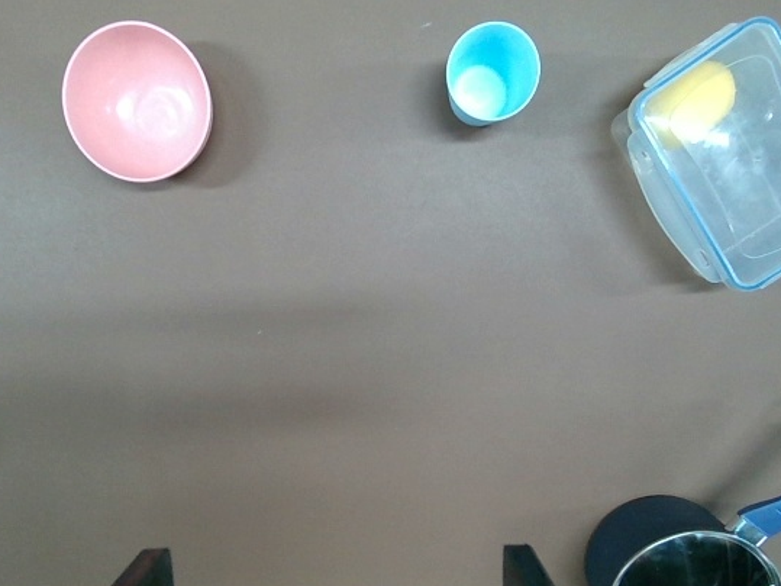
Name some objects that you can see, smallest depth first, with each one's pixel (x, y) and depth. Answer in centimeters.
yellow lemon: [690, 106], 47.9 cm
light blue object: [493, 70], 52.6 cm
pink bowl: [136, 102], 53.7 cm

